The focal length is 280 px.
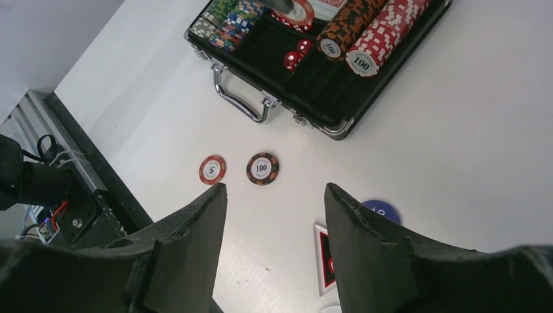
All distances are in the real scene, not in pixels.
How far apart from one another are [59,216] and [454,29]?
610mm

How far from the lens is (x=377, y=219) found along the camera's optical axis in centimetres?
9.5

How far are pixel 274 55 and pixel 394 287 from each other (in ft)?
1.19

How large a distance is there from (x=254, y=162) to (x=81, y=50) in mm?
562

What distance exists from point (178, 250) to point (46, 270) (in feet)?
0.13

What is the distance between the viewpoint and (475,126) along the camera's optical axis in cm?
27.5

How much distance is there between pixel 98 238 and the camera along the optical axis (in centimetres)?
41.0

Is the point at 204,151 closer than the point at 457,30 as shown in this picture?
No

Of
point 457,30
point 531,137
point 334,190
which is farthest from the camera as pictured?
point 457,30

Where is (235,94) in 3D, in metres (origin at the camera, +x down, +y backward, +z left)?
(-0.088, -0.399, 0.061)

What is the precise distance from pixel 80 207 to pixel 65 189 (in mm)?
42

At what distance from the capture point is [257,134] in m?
0.36

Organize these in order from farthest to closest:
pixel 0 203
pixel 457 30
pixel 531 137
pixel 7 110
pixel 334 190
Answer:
pixel 7 110 > pixel 0 203 > pixel 457 30 > pixel 531 137 > pixel 334 190

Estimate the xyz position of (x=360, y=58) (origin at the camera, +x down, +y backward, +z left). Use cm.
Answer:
(-10.6, -30.3, -8.9)

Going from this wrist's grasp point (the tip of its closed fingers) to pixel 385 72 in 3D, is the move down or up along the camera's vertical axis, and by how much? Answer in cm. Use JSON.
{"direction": "up", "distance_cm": 10.3}

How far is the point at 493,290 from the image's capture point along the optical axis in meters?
0.04

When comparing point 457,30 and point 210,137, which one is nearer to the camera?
point 457,30

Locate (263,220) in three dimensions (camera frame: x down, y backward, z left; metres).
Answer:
(0.074, -0.327, 0.018)

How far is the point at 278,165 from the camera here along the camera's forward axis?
0.34m

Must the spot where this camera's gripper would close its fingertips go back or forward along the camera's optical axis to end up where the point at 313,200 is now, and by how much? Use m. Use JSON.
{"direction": "forward", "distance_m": 0.163}

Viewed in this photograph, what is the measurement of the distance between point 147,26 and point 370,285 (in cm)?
59.9

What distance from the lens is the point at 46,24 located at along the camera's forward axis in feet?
1.86

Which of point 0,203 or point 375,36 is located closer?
point 375,36

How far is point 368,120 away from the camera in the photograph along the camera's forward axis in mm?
318

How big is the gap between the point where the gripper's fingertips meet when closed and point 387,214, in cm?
17.3

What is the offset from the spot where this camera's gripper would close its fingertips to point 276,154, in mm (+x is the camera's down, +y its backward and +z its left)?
(-19, -197, 2)

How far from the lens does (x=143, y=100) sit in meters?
0.47
